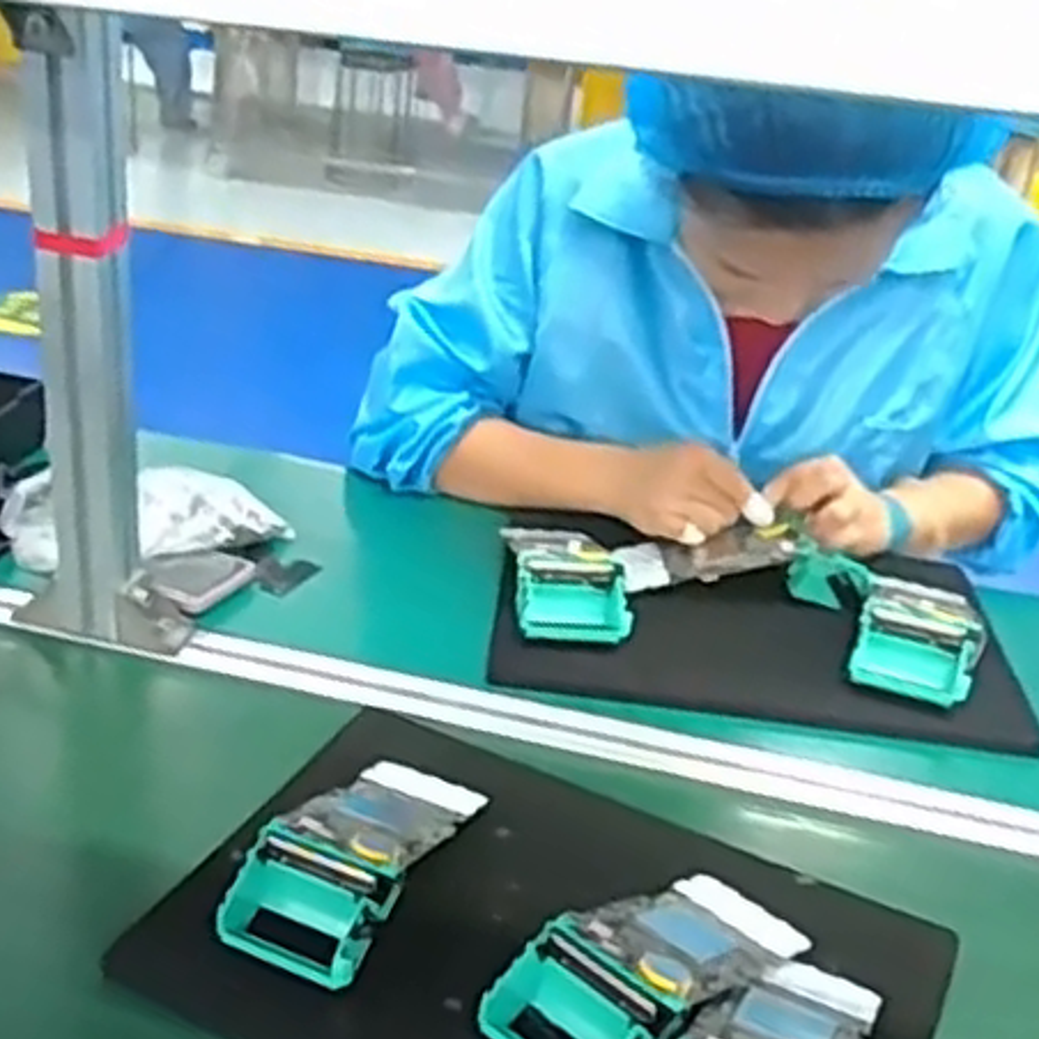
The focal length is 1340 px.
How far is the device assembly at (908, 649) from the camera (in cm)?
87.2
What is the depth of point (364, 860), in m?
0.655
